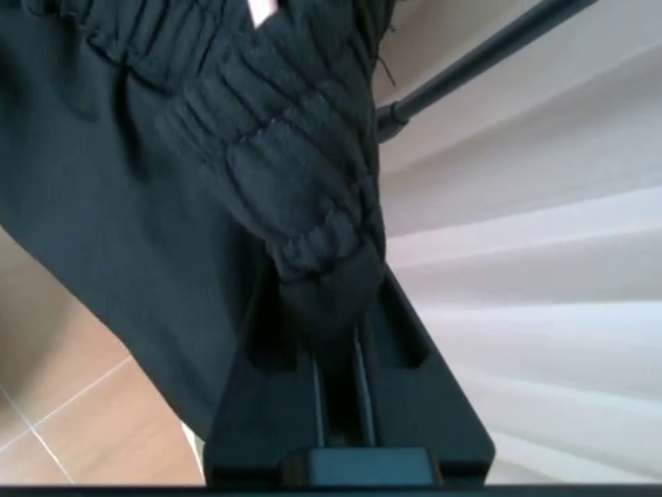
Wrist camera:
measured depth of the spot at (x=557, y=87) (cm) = 57.6
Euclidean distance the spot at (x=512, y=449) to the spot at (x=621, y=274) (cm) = 60.5
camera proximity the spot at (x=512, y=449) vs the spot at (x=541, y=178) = spot at (x=541, y=178)
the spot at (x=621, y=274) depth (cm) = 64.0
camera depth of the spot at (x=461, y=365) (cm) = 101.6
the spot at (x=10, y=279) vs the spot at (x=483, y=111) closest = spot at (x=483, y=111)
